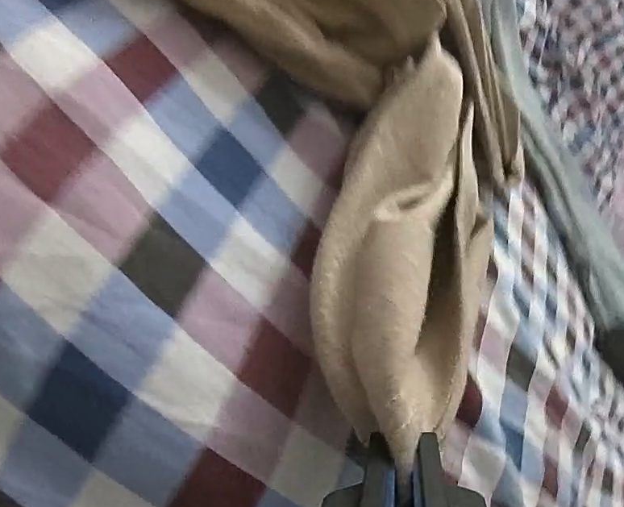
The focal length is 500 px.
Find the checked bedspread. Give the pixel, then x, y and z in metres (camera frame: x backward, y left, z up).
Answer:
(5,263), at (-0.109, 0.078, 0.000)

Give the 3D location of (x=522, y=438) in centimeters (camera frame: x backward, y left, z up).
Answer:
(-24.2, -11.5, -10.1)

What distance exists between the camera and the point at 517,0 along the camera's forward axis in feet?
2.09

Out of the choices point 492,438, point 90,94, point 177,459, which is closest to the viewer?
point 177,459

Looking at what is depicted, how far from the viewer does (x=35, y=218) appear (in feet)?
0.39

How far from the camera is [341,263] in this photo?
15.4cm

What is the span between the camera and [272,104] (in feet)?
0.66

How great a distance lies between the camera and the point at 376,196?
174 millimetres

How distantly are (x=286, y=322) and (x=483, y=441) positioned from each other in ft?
0.39

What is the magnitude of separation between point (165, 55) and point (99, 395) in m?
0.12

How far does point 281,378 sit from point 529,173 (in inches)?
17.38

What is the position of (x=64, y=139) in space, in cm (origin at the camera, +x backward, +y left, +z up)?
(-13.2, 7.4, 3.5)

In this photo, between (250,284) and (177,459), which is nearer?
(177,459)

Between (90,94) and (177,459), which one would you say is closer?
(177,459)

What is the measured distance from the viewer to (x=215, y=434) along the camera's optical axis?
0.13 meters

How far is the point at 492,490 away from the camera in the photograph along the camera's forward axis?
19.8cm

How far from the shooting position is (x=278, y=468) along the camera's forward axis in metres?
0.14

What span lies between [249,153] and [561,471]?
0.26 metres

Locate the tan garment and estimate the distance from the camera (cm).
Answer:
(400, 279), 15.1 cm
